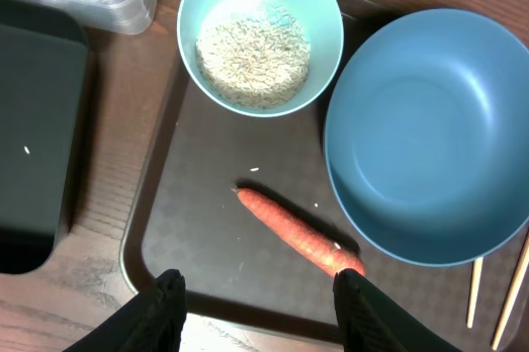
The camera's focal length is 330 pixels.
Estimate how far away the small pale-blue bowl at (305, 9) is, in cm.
24.0
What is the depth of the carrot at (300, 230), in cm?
26.9
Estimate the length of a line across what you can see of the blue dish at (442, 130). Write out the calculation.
Real size ≈ 19.9 cm
Edge pixels: (441, 9), (441, 265)
Apparent size = 265 - 9 = 256 px
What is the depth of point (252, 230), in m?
0.287
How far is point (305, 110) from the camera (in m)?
0.287
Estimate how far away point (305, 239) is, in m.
0.270
